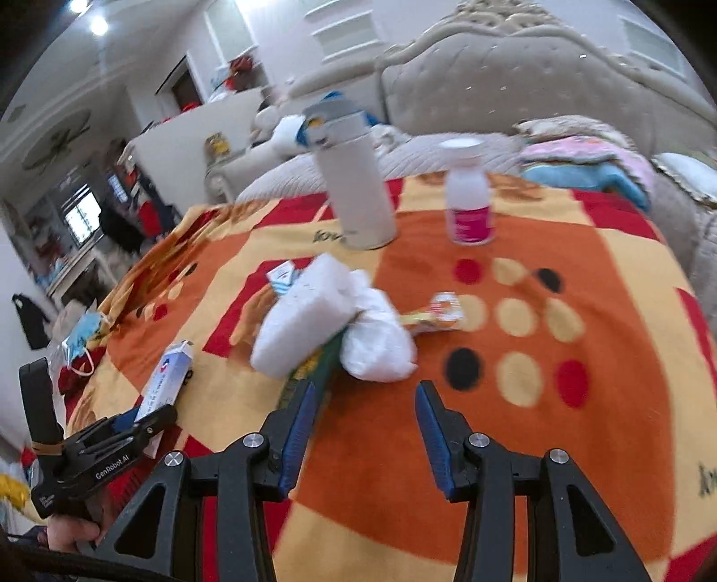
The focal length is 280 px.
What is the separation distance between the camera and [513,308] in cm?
19.3

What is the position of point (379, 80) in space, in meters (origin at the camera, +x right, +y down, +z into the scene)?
(0.107, -1.354, 1.139)

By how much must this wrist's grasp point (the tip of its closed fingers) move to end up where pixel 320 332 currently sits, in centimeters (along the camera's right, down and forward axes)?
(-2.5, -2.8, 3.9)

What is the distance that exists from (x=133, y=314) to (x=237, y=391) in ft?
1.18

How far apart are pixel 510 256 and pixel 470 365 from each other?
0.426 feet

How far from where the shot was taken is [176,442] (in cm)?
19.1

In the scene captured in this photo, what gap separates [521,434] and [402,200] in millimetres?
342

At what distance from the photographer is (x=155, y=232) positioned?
1247 millimetres

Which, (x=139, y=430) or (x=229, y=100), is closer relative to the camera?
(x=139, y=430)

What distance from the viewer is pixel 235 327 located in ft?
0.92

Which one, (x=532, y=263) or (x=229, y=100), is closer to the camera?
(x=532, y=263)

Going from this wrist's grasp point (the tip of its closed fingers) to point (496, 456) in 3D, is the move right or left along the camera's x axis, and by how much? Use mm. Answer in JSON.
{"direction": "right", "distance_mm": 36}

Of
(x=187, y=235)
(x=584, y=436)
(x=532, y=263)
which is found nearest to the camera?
(x=584, y=436)

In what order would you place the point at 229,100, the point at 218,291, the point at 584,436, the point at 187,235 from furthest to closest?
the point at 229,100
the point at 187,235
the point at 218,291
the point at 584,436

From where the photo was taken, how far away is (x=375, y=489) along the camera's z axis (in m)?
0.14

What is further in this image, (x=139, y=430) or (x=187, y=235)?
(x=187, y=235)

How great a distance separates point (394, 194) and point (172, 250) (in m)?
0.47

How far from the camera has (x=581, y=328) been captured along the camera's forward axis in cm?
15.7

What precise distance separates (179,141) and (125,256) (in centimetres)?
184.4

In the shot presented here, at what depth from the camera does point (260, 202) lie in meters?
0.60

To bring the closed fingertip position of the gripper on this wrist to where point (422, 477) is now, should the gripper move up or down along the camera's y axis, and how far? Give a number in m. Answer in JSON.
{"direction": "down", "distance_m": 0.053}

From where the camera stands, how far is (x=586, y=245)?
0.21m

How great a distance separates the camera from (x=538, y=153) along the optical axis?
0.62 m

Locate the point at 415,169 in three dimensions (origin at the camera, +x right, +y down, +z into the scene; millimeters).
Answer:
(194, -527, 868)

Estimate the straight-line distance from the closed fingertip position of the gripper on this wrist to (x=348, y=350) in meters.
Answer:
0.05

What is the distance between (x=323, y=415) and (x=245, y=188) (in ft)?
5.41

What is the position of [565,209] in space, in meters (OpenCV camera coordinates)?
(0.266, -0.140, 0.265)
